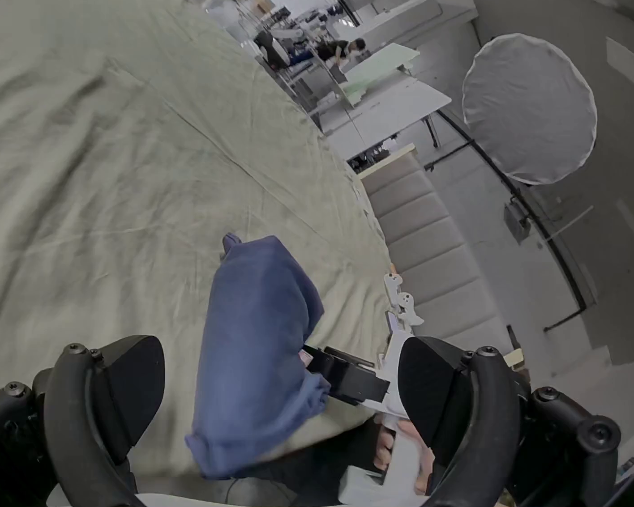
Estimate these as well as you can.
Seen from the camera, of the surface at <405, 116> and the surface at <230, 220> the further one is the surface at <405, 116>.
In this image, the depth of the surface at <496, 107> is roughly 106 cm.
Measured from the camera, the surface at <446, 21> is 391 cm away.
Between the surface at <306, 18> and the surface at <114, 114>, the object deeper in the scene is the surface at <306, 18>.
Looking through the camera, the surface at <398, 103> is about 297 cm away.
The distance of the surface at <446, 21> from the surface at <230, 220> is about 736 cm.
